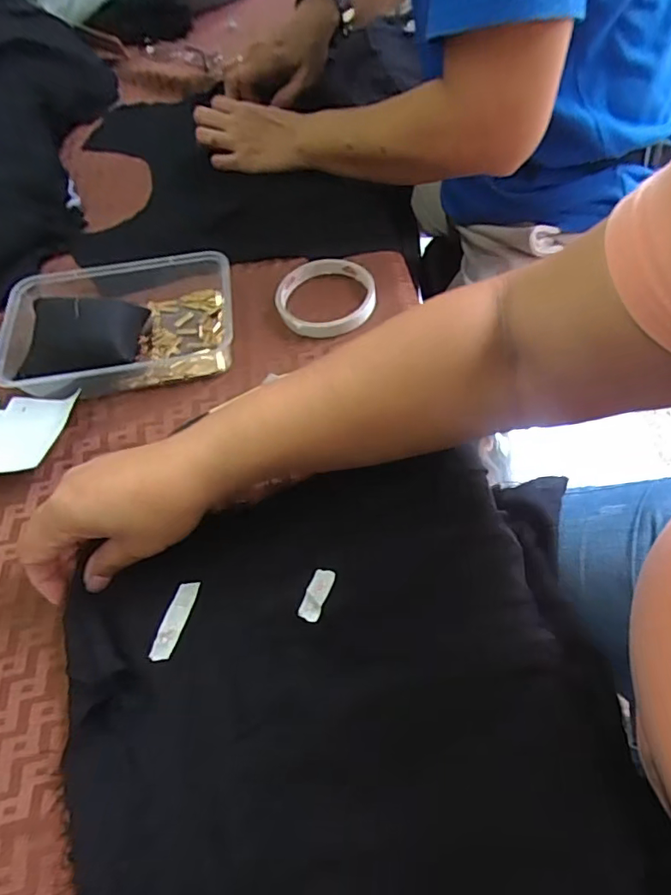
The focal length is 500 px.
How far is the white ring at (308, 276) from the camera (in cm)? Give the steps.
Edge pixels: (274, 299), (377, 299)
Real size ≈ 8.9 cm
Apparent size = 377 - 274 = 103 px
Depth = focal length × real size / apparent size = 500 × 8.9 / 103 = 43.2 cm
